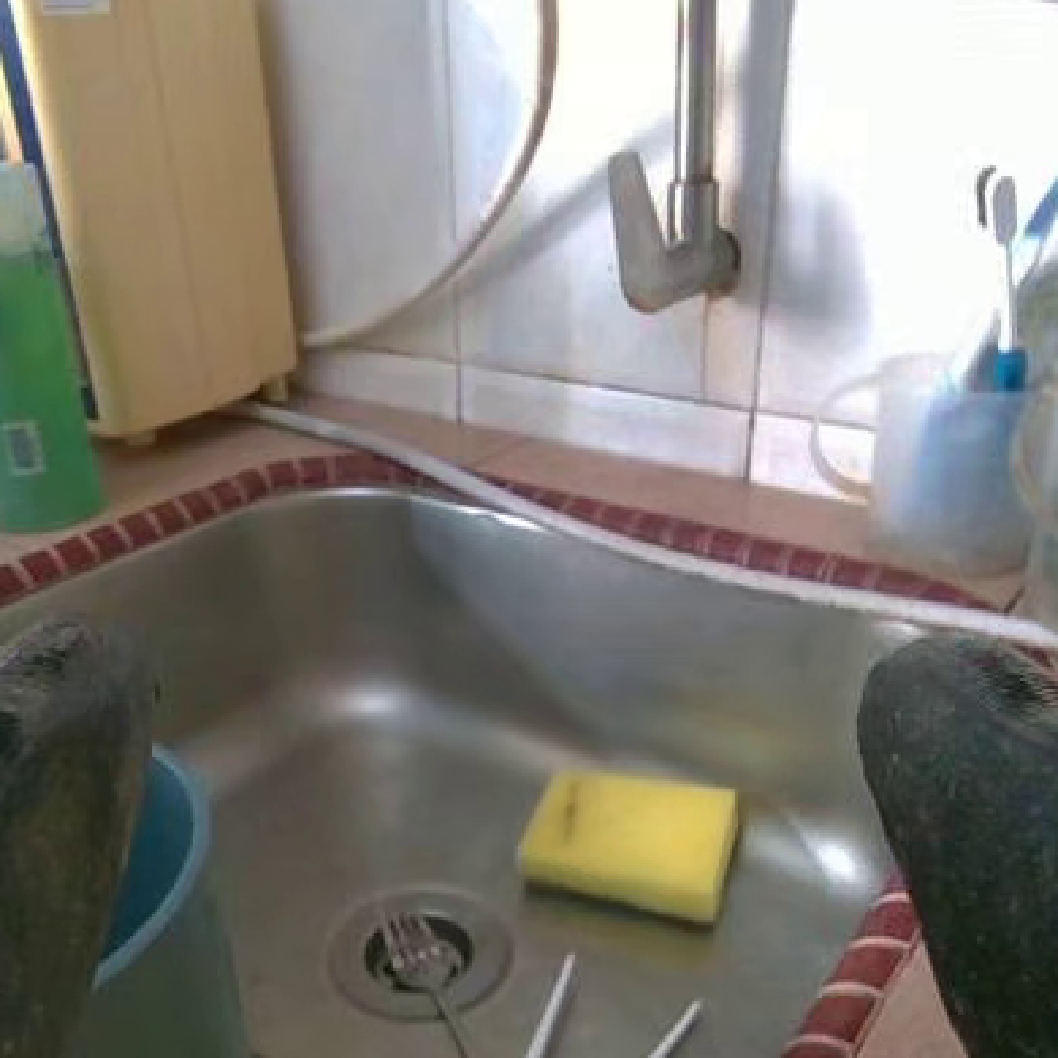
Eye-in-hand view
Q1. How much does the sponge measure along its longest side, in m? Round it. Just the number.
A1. 0.09

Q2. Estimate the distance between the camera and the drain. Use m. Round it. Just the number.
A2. 0.50

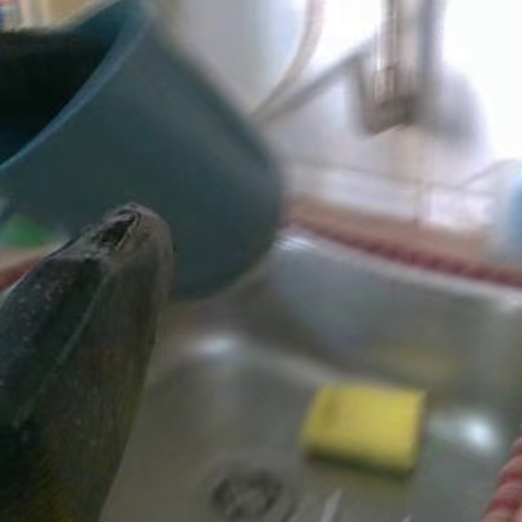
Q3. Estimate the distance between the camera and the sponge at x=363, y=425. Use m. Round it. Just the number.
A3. 0.51

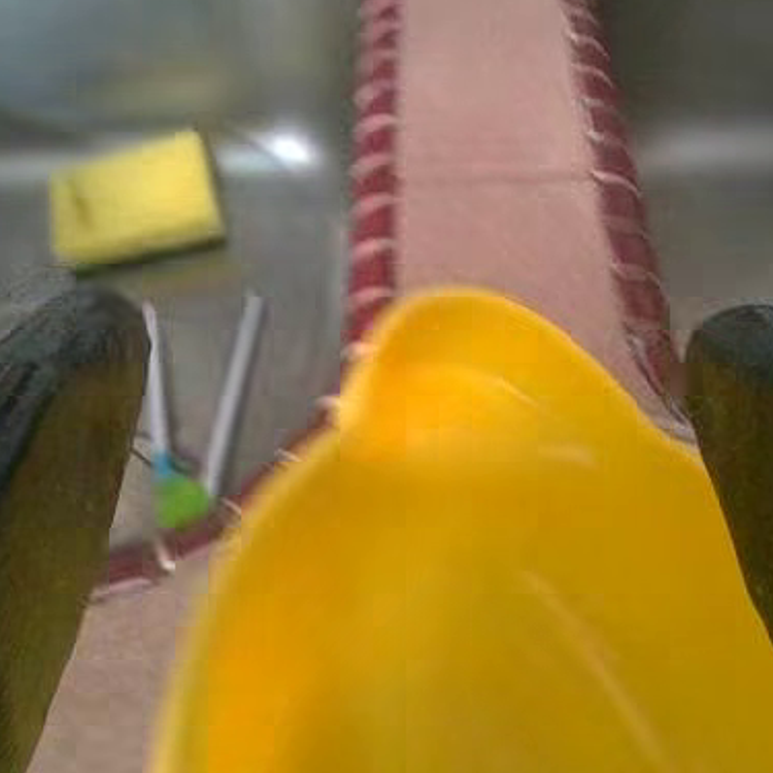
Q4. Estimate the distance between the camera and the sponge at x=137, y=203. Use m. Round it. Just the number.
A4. 0.47

